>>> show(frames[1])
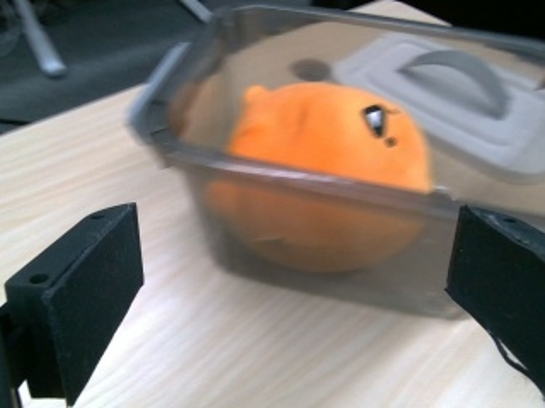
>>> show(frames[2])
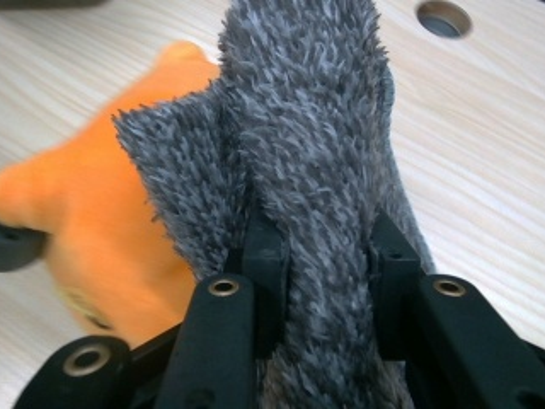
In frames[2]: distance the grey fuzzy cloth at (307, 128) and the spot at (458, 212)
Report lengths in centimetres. Looks like 18.8 cm.
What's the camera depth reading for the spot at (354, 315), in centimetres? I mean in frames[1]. Looks like 25.2 cm.
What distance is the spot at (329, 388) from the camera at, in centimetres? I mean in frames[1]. 22.2 cm.
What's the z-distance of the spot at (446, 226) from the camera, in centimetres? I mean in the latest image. It's 22.7 cm away.
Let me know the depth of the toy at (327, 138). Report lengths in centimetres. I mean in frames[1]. It's 20.1 cm away.
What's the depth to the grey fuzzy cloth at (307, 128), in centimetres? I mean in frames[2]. It's roughly 8.2 cm from the lens.
